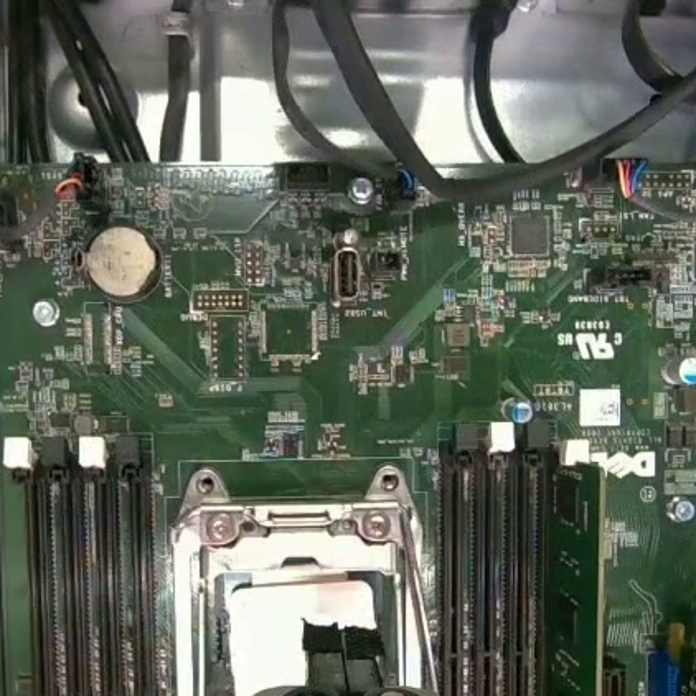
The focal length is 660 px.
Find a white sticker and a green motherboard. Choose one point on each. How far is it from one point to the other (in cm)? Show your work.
White sticker: at (599, 404), depth ≈ 20.4 cm
Green motherboard: at (259, 329), depth ≈ 19.9 cm
Offset across the image ≈ 10.9 cm
Depth offset = 20.4 - 19.9 = 0.5 cm
Total distance = √(offset across the image² + depth offset²) = √(10.9² + 0.5²) = 10.9 cm
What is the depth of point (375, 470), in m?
0.203
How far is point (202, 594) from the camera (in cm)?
19.8
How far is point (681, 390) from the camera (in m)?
0.204
